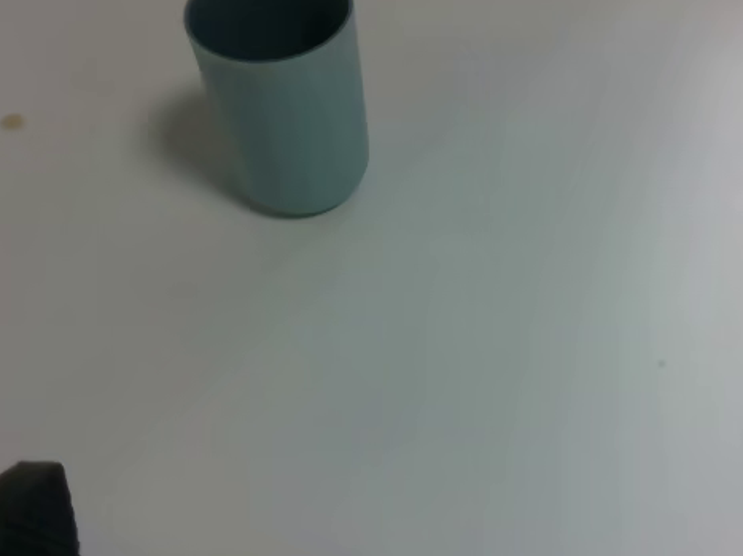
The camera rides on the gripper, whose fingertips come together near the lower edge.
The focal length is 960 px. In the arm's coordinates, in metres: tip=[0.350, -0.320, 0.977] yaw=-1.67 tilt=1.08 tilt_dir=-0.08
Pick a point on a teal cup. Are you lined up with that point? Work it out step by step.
Teal cup: at (271, 21)
Going straight down, the gripper lands: below the picture
Error right in the picture ≈ -0.088 m
Error up in the picture ≈ 0.320 m
Picture right, in the arm's axes = (cos(yaw), sin(yaw)) = (cos(-1.67), sin(-1.67)) = (-0.099, -0.995)
Picture up, in the arm's axes = (-sin(yaw), cos(yaw)) = (0.995, -0.099)
Move = error right · picture right + error up · picture up = -0.088 · (-0.099, -0.995) + 0.320 · (0.995, -0.099) = (0.327, 0.056) m
Target = tip + move = (0.350, -0.320) + (0.327, 0.056) = (0.677, -0.264) m
Distance to move = √(0.327² + 0.056²) = 0.332 m
Lined up (within 0.02 m)? 0.332 ≥ 0.02, so no
